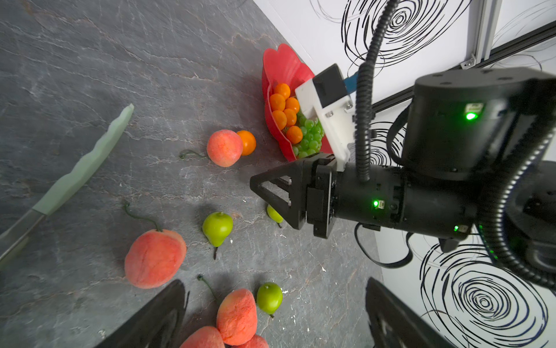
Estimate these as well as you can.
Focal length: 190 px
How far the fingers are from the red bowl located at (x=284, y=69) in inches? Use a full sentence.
The red bowl lies roughly 15 inches from the fingertips.
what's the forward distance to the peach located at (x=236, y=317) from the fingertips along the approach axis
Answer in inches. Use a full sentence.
The approach depth from the fingertips to the peach located at (x=236, y=317) is about 2 inches.
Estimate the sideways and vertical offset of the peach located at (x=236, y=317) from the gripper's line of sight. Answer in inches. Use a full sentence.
To aim the arm at the peach located at (x=236, y=317), jog it 1 inch left and 4 inches down.
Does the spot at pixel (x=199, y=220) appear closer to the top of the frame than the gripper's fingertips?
Yes.
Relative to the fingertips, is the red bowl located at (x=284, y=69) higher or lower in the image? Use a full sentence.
The red bowl located at (x=284, y=69) is higher in the image.
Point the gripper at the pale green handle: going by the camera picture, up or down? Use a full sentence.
Going by the hand-eye camera, the hand must shift toward the pale green handle up.
